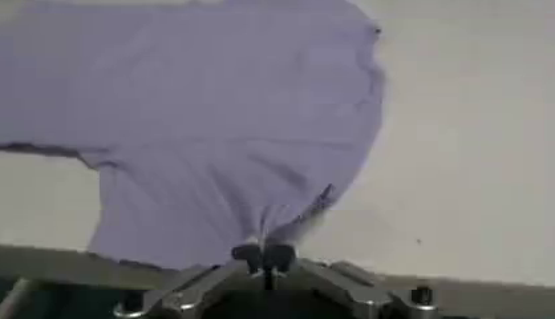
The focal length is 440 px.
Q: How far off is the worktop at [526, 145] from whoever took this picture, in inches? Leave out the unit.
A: 13.3
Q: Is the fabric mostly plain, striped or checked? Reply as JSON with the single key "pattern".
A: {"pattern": "plain"}
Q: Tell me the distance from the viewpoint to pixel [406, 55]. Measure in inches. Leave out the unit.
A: 19.0
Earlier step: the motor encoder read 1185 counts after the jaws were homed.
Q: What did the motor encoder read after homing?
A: The motor encoder read 1185 counts.
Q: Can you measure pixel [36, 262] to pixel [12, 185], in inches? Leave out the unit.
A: 3.2
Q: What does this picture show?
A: A light purple garment lies spread on a pale tabletop, with its near edge bunched up at the tips of a gripper.
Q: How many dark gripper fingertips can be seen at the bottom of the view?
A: Two dark gripper fingertips can be seen.
